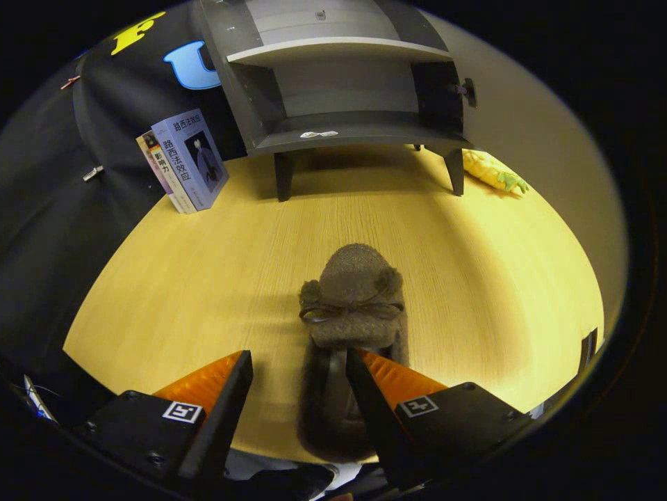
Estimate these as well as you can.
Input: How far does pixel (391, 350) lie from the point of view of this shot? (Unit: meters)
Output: Maybe 0.152m.
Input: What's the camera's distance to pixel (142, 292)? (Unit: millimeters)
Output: The camera is 221mm from pixel (142, 292).
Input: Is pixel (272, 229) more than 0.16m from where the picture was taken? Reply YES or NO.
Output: YES
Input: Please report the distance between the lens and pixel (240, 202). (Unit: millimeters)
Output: I'd estimate 346mm.
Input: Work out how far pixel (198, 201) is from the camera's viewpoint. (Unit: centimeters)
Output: Depth: 32.8cm.
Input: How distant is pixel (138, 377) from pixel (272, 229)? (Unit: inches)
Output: About 10.5in, straight-line.
